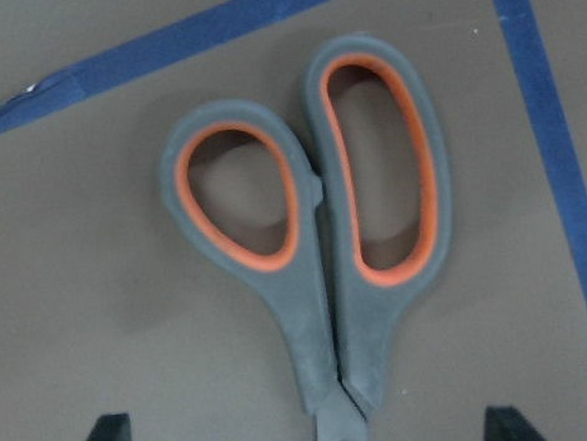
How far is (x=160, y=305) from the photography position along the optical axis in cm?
16.8

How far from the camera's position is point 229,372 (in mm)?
174

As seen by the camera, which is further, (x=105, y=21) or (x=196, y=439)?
(x=196, y=439)

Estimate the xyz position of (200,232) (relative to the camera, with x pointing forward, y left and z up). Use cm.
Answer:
(15.9, 2.6, -0.3)

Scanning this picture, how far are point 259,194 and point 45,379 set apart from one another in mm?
84

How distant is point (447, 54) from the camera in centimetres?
16.6

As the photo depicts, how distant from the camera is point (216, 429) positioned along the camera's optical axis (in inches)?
6.92

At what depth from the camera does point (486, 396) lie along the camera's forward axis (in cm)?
18.3

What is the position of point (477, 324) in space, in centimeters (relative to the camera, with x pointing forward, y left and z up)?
(17.9, -5.5, -3.1)

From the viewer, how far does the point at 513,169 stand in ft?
0.566

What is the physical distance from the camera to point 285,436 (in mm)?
178

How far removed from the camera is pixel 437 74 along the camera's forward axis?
166 mm

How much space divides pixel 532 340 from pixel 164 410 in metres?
0.114

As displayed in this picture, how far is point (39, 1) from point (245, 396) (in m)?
0.127

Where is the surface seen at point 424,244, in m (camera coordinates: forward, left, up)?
(0.167, -0.037, -0.007)

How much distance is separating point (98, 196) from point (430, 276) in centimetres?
9.7

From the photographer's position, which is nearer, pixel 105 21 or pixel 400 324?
pixel 105 21

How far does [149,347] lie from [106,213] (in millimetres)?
42

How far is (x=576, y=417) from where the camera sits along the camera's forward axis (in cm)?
18.7

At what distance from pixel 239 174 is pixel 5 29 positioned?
75 millimetres
